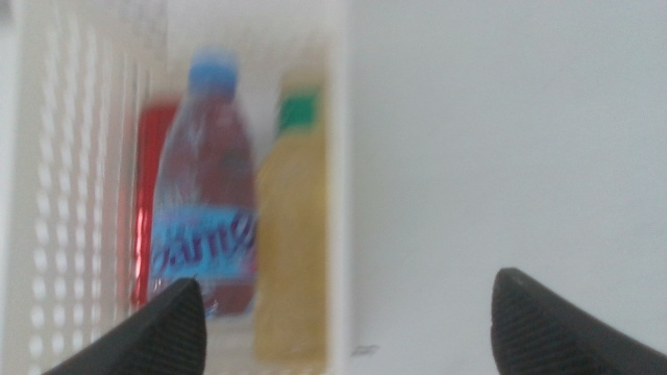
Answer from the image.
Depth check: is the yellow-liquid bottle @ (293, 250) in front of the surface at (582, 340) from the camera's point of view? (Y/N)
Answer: N
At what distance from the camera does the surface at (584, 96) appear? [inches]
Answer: It's 13.9in away.
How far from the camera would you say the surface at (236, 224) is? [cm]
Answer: Around 26.9cm.
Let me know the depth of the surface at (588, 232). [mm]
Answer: 335mm, roughly.
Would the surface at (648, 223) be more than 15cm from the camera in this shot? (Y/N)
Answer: Y
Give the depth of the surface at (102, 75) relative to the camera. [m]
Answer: Depth: 0.304m.
